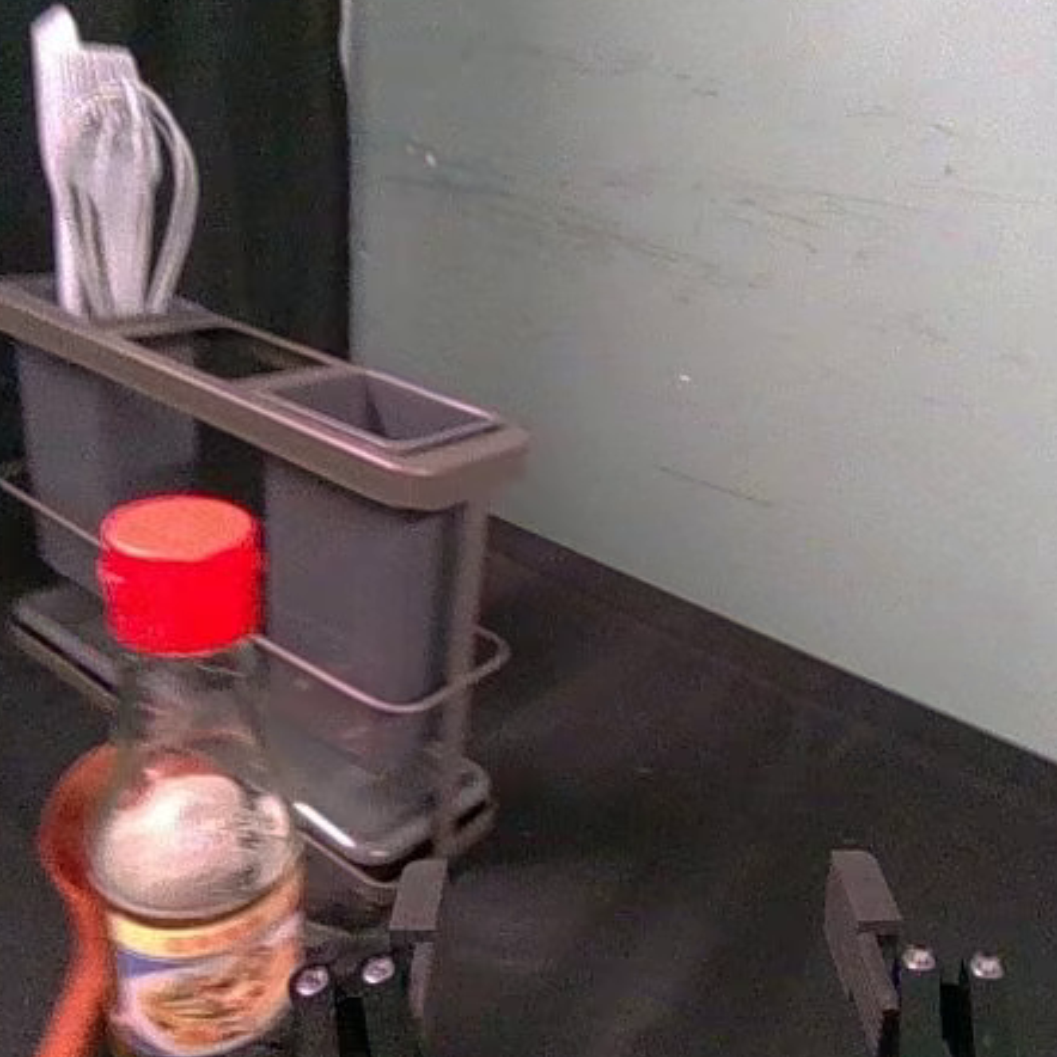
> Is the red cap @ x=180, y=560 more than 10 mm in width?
yes
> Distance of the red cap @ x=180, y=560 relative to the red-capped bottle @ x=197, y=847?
6.8 cm
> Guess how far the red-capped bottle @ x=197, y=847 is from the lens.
20.2 cm
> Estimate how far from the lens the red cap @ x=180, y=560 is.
17.6 cm
